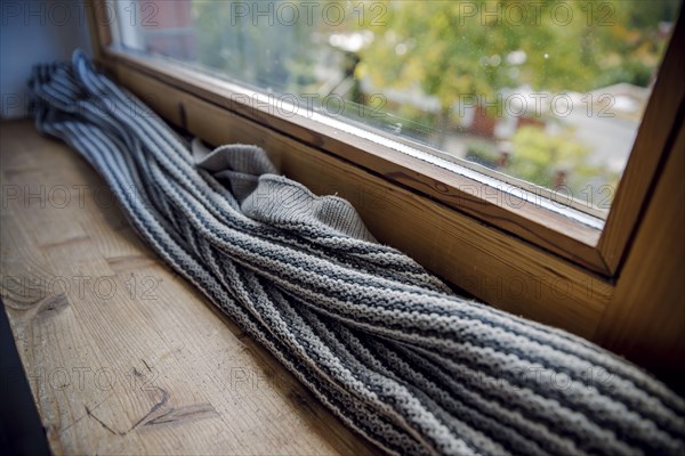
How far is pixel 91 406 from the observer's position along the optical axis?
0.40 m

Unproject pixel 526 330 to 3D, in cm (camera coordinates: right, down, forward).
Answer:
(14, 8, 35)

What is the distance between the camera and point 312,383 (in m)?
0.42

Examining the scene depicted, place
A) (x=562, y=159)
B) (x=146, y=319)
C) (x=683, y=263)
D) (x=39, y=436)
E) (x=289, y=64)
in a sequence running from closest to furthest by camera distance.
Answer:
(x=683, y=263) → (x=146, y=319) → (x=39, y=436) → (x=562, y=159) → (x=289, y=64)

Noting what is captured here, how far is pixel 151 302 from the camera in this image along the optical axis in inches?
20.9

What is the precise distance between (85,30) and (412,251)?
113 cm

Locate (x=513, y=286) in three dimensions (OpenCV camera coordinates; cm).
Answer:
(16, 6, 44)

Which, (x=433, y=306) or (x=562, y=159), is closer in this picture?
(x=433, y=306)

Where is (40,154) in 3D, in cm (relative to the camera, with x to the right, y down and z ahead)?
(-60, -15, 92)

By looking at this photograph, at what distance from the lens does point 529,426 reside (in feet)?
1.05

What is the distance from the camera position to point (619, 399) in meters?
0.31

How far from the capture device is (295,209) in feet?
1.72

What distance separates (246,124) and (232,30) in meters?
0.44

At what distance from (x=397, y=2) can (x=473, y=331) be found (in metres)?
1.01

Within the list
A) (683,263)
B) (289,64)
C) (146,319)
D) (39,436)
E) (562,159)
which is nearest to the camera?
(683,263)

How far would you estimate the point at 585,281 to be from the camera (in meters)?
0.38

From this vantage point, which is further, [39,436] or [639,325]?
[39,436]

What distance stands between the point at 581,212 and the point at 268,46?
847mm

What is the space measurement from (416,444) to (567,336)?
0.46 ft

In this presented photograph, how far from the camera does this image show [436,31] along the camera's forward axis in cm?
119

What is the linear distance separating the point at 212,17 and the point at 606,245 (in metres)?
0.95

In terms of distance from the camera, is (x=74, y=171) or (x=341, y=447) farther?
(x=74, y=171)

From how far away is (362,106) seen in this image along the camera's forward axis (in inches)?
27.1
